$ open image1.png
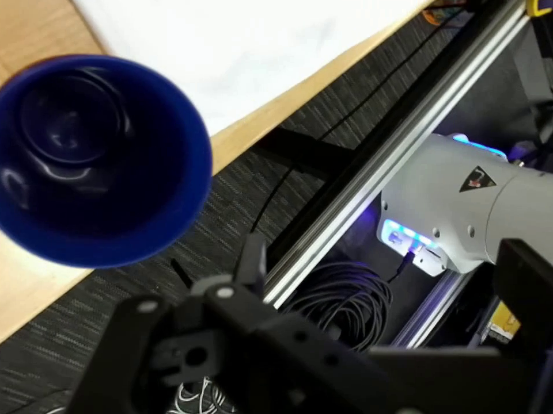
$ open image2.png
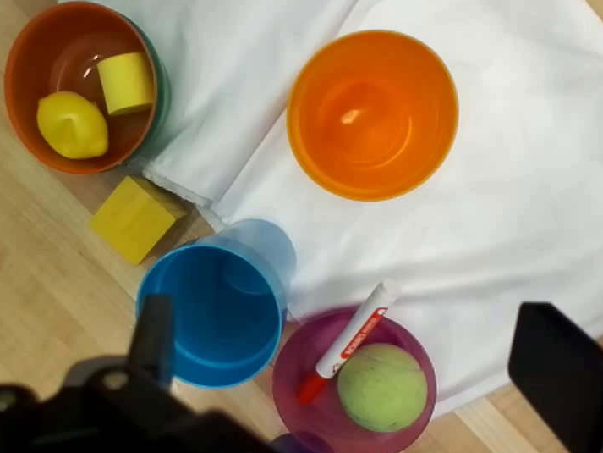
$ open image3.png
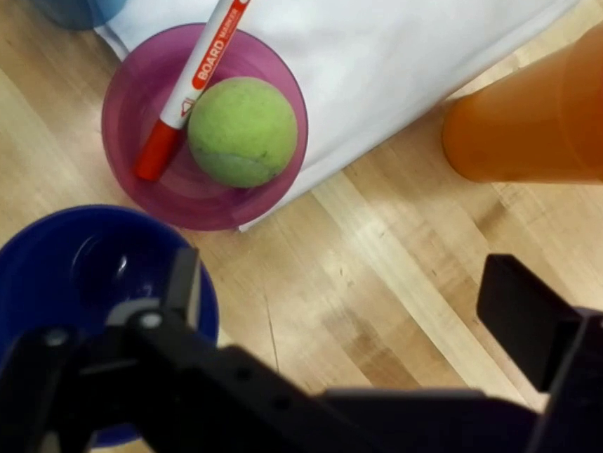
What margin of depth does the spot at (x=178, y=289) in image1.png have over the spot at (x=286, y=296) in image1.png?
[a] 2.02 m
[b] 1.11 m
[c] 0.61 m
[b] 1.11 m
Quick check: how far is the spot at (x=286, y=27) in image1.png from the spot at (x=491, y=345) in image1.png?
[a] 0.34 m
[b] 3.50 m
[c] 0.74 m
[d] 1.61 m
[c] 0.74 m
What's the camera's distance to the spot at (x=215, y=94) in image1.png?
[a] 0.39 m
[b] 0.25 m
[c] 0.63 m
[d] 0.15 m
[a] 0.39 m
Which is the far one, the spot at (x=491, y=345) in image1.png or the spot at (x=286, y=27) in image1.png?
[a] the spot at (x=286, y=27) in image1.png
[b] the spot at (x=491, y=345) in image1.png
[b] the spot at (x=491, y=345) in image1.png
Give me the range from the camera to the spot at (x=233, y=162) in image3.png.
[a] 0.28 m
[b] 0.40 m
[a] 0.28 m
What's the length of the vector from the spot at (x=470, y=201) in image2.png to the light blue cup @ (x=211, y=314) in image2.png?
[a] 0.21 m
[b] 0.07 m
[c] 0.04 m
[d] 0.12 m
[a] 0.21 m
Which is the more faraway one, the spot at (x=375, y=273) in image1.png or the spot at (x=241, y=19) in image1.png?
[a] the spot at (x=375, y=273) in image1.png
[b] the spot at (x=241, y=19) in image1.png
[a] the spot at (x=375, y=273) in image1.png
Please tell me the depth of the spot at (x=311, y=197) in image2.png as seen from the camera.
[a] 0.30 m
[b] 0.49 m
[b] 0.49 m
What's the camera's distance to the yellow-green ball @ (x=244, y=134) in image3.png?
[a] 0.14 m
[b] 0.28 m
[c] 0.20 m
[b] 0.28 m
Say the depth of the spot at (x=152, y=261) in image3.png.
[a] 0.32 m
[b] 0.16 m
[a] 0.32 m
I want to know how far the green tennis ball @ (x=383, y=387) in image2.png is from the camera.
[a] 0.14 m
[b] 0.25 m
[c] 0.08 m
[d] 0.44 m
[d] 0.44 m
